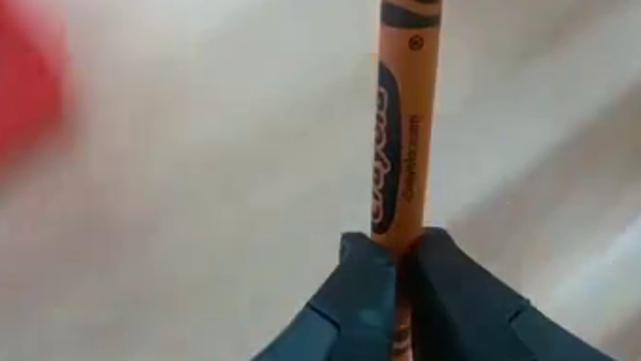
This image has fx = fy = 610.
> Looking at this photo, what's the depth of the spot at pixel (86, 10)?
About 27 centimeters
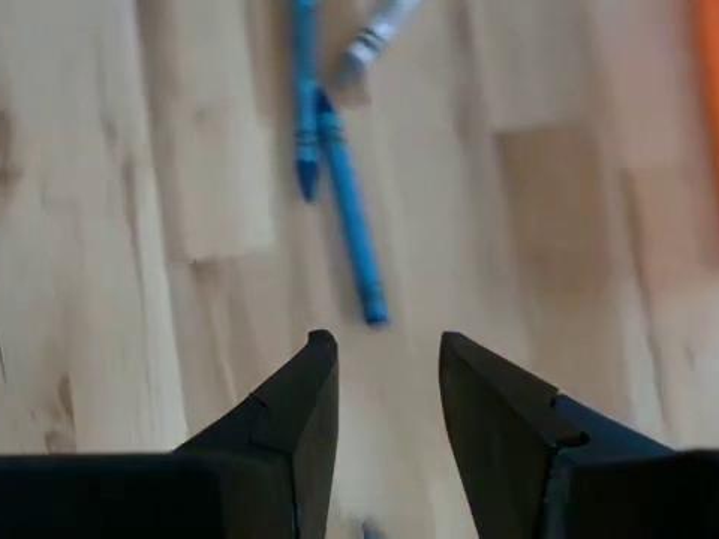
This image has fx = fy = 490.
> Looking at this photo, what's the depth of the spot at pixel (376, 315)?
About 18 centimeters
